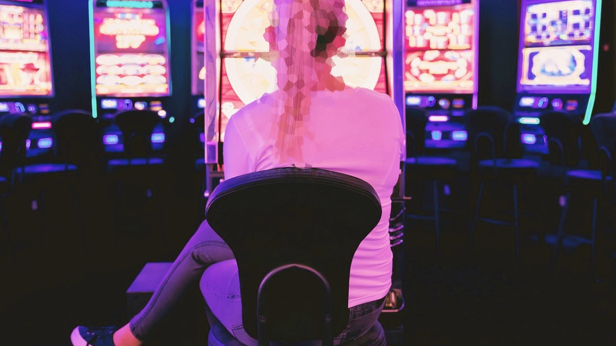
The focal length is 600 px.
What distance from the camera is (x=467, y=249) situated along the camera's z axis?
12.4 ft

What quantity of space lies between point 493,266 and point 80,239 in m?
2.69

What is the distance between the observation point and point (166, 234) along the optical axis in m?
4.06

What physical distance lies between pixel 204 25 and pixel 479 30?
3634mm

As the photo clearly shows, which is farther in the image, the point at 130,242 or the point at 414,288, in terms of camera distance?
the point at 130,242

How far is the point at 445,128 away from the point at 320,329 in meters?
3.55

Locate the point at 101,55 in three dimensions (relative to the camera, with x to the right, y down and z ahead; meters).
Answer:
(-1.60, -0.91, 4.64)

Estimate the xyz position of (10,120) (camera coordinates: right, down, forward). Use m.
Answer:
(-1.57, -0.28, 3.15)

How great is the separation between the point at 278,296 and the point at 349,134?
318mm

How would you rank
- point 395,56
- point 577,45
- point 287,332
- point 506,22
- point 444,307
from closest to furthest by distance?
point 287,332
point 395,56
point 444,307
point 577,45
point 506,22

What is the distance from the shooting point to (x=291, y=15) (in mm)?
1121

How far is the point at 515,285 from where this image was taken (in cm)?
312

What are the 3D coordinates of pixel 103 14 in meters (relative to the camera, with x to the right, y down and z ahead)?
(-1.59, -1.23, 4.64)

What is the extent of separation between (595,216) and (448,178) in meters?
0.84

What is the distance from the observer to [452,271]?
3.37 metres

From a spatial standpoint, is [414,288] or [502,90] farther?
[502,90]

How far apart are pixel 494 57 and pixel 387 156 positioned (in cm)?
420

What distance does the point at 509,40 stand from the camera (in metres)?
4.95

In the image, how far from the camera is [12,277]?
323 centimetres

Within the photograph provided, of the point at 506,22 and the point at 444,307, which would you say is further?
the point at 506,22

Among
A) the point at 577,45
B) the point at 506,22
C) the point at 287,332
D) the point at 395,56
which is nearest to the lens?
the point at 287,332

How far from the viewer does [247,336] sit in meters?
1.14

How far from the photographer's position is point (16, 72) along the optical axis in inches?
173
